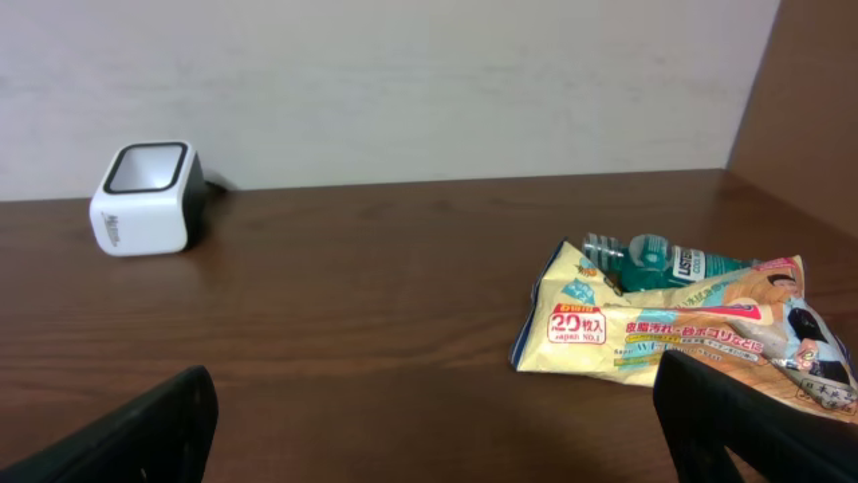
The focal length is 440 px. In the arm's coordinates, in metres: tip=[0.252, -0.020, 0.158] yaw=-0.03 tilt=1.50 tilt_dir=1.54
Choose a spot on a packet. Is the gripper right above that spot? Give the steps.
Packet: pixel (738, 319)
Where the gripper would land: below the image
Offset right in the image ≈ 0.198 m
Offset up in the image ≈ 0.149 m
Image right, in the arm's axes = (cos(yaw), sin(yaw)) = (cos(-0.03), sin(-0.03)) = (1.000, -0.030)
Image up, in the arm's axes = (-sin(yaw), cos(yaw)) = (0.030, 1.000)
Move = offset right × image right + offset up × image up = 0.198 × (1.000, -0.030) + 0.149 × (0.030, 1.000) = (0.202, 0.143) m
Goal = tip + move = (0.252, -0.020) + (0.202, 0.143) = (0.454, 0.123) m
Length of the move = √(0.202² + 0.143²) = 0.247 m
Lined up (within 0.02 m)? 0.247 ≥ 0.02, so no
